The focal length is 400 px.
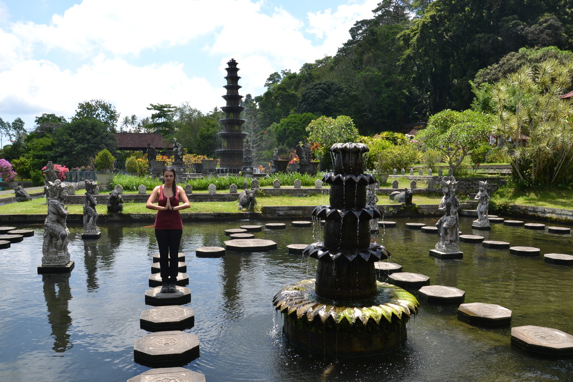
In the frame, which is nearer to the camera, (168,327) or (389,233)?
(168,327)

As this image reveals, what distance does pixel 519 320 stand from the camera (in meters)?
6.32

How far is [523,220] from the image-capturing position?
18.7 meters

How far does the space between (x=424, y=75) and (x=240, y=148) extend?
2830 centimetres

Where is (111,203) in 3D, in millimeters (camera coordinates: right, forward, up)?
(-7483, 16953, -521)

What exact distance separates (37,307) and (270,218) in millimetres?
11958

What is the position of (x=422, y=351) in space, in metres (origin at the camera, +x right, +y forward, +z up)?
(1.79, 5.24, -2.11)

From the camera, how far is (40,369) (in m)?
4.75

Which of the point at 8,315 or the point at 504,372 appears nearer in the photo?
the point at 504,372

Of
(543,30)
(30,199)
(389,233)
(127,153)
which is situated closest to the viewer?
(389,233)

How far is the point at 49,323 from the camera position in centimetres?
611

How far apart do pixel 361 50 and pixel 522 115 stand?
144ft

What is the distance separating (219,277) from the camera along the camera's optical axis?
8.77 m

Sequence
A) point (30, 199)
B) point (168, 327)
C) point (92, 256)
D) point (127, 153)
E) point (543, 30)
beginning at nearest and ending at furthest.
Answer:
point (168, 327) < point (92, 256) < point (30, 199) < point (543, 30) < point (127, 153)

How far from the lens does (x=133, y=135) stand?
198 feet

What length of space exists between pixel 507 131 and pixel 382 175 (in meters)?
7.93

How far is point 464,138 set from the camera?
24.4 m

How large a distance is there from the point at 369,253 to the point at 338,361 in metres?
1.44

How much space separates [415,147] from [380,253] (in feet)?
101

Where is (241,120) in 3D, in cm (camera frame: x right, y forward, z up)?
(-440, 3869, 684)

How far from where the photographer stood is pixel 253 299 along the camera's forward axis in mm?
7352

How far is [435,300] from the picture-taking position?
7.10 m
